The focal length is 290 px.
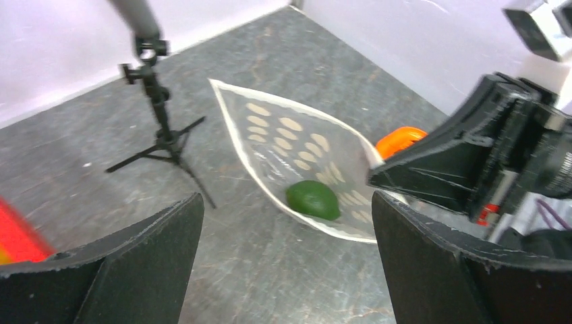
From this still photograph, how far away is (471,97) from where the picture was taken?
226 mm

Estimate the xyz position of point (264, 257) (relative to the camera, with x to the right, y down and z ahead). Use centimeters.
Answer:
(-3.9, 14.3, 44.0)

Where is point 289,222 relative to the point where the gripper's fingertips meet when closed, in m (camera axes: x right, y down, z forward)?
(-0.001, 0.078, 0.326)

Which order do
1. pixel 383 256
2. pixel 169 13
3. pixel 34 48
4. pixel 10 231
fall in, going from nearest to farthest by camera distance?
pixel 383 256 → pixel 10 231 → pixel 34 48 → pixel 169 13

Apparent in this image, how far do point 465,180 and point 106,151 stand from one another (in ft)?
1.715

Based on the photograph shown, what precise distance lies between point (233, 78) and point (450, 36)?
46.8cm

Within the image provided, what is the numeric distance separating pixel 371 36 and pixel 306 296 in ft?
2.077

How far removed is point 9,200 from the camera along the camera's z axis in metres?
0.427

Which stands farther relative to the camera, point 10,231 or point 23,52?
point 23,52

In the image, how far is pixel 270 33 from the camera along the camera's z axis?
2.394 ft

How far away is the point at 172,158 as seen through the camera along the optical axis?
1.585 feet

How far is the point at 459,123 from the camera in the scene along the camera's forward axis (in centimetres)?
22.0

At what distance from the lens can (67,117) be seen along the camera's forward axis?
0.514m

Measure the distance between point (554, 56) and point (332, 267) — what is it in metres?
0.365

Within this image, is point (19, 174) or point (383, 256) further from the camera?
point (19, 174)

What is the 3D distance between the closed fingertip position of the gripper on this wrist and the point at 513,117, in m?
0.159

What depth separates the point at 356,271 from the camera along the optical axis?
0.450 metres

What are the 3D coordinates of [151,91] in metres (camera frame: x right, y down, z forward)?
(-0.167, -0.086, 0.348)

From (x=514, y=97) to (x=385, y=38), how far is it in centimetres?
60.2

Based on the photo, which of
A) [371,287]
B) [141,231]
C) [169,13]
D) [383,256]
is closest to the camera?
[141,231]

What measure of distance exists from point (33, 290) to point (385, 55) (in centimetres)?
79.6

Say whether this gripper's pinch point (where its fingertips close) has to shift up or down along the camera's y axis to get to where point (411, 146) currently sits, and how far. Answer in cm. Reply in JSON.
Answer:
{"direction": "up", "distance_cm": 3.2}

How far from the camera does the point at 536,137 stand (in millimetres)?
185

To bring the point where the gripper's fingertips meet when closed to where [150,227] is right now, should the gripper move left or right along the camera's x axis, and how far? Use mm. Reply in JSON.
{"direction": "left", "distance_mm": 45}

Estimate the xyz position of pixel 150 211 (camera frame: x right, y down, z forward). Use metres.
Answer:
(-0.217, 0.076, 0.450)

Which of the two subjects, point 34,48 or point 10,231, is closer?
point 10,231

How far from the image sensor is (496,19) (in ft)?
1.767
